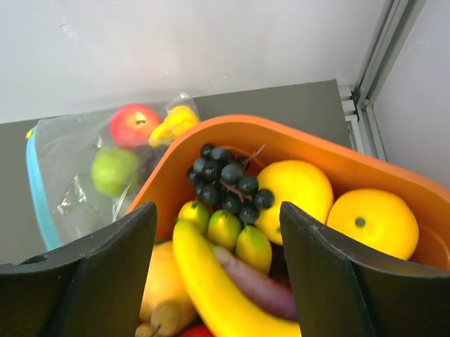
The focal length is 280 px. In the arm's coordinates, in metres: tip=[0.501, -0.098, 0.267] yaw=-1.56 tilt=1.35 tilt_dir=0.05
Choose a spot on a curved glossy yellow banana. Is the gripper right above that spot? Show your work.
Curved glossy yellow banana: at (227, 312)
Going straight down, the gripper lands at: (240, 247)
Error right in the picture ≈ -0.009 m
Error up in the picture ≈ -0.051 m
Picture right, in the arm's axes = (cos(yaw), sin(yaw)) = (cos(-1.56), sin(-1.56)) = (0.011, -1.000)
Picture up, in the arm's axes = (-sin(yaw), cos(yaw)) = (1.000, 0.011)
Move = error right * picture right + error up * picture up = -0.009 * (0.011, -1.000) + (-0.051) * (1.000, 0.011) = (-0.051, 0.008) m
Goal = tip + move = (0.501, -0.098) + (-0.051, 0.008) = (0.450, -0.090) m
Distance to move = sqrt((-0.051)^2 + 0.008^2) = 0.052 m
Lined up (within 0.02 m)? 0.052 >= 0.02, so no
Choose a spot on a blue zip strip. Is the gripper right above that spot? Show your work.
Blue zip strip: at (50, 236)
Going straight down, the gripper lands at: (240, 247)
Error right in the picture ≈ -0.203 m
Error up in the picture ≈ 0.019 m
Picture right, in the arm's axes = (cos(yaw), sin(yaw)) = (cos(-1.56), sin(-1.56)) = (0.011, -1.000)
Picture up, in the arm's axes = (-sin(yaw), cos(yaw)) = (1.000, 0.011)
Move = error right * picture right + error up * picture up = -0.203 * (0.011, -1.000) + 0.019 * (1.000, 0.011) = (0.017, 0.203) m
Goal = tip + move = (0.501, -0.098) + (0.017, 0.203) = (0.518, 0.105) m
Distance to move = sqrt(0.017^2 + 0.203^2) = 0.204 m
Lined up (within 0.02 m)? 0.204 >= 0.02, so no
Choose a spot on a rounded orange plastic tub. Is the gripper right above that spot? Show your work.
Rounded orange plastic tub: at (350, 170)
Going straight down, the gripper lands at: (240, 247)
Error right in the picture ≈ 0.098 m
Error up in the picture ≈ 0.057 m
Picture right, in the arm's axes = (cos(yaw), sin(yaw)) = (cos(-1.56), sin(-1.56)) = (0.011, -1.000)
Picture up, in the arm's axes = (-sin(yaw), cos(yaw)) = (1.000, 0.011)
Move = error right * picture right + error up * picture up = 0.098 * (0.011, -1.000) + 0.057 * (1.000, 0.011) = (0.058, -0.097) m
Goal = tip + move = (0.501, -0.098) + (0.058, -0.097) = (0.559, -0.195) m
Distance to move = sqrt(0.058^2 + (-0.097)^2) = 0.113 m
Lined up (within 0.02 m)? 0.113 >= 0.02, so no
